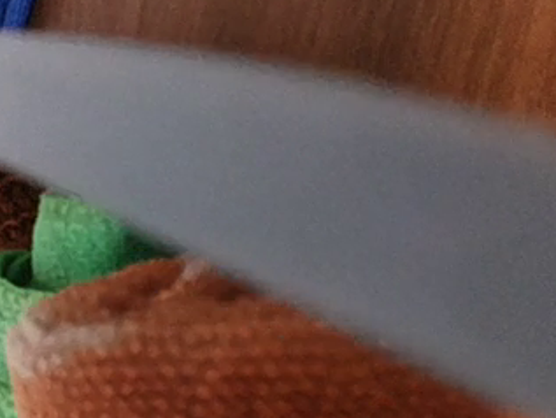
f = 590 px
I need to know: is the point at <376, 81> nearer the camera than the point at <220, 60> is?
Yes.

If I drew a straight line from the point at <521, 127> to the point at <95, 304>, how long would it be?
Roughly 6.9 centimeters.

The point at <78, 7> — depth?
Roughly 16.0 centimeters.

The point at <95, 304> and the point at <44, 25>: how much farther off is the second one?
Roughly 11.7 centimeters.

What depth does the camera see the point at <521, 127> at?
Roughly 8.8 centimeters.

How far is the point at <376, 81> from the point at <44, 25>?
Roughly 12.1 centimeters.

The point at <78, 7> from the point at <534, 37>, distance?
Roughly 12.7 centimeters.

